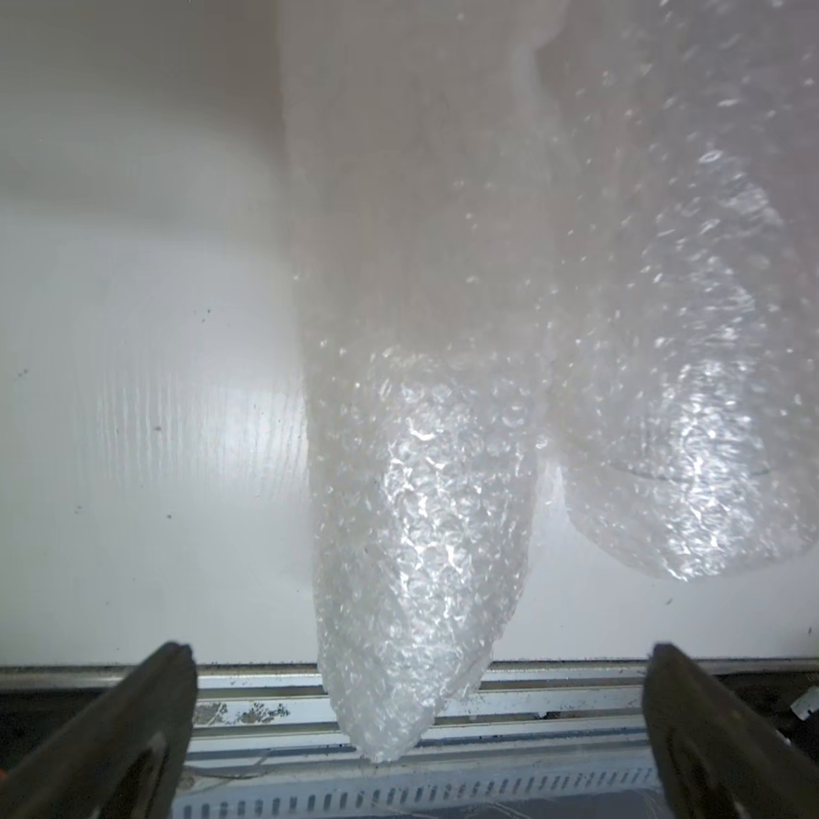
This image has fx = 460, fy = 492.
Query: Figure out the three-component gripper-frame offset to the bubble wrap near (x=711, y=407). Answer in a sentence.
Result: Move 0.093 m to the right, 0.022 m up and 0.067 m forward.
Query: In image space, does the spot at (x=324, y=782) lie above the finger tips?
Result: No.
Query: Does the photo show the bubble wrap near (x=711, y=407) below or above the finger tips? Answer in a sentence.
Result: In the photo, the bubble wrap near (x=711, y=407) is above the finger tips.
